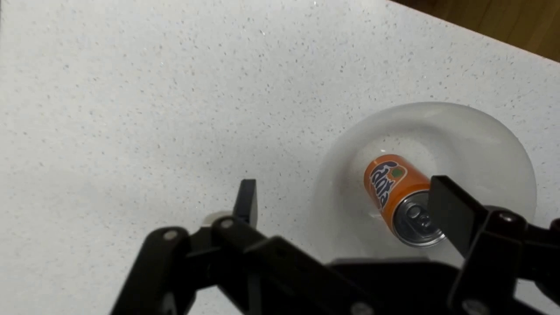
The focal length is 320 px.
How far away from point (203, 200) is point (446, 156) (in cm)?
28.3

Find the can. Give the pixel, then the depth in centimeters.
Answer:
(396, 187), 28.1 centimeters

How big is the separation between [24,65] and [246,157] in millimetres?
256

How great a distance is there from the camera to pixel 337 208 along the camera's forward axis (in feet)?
1.26

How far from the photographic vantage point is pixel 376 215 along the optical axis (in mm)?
387

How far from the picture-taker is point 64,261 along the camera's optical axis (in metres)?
0.41

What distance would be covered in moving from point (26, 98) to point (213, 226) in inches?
14.35

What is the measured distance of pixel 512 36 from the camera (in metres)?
1.10

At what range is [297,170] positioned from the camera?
1.221ft

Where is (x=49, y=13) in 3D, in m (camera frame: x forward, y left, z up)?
(0.330, 0.239, 0.149)

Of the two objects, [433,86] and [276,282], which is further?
[433,86]

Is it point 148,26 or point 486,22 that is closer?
point 148,26

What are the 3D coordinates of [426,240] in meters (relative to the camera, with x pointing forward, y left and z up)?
(0.262, -0.118, -0.067)

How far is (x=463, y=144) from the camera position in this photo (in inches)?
13.34

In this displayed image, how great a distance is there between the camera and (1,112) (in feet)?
1.18

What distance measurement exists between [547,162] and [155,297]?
0.44 metres

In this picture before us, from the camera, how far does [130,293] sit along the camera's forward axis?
0.275ft

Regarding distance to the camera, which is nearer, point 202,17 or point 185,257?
point 185,257
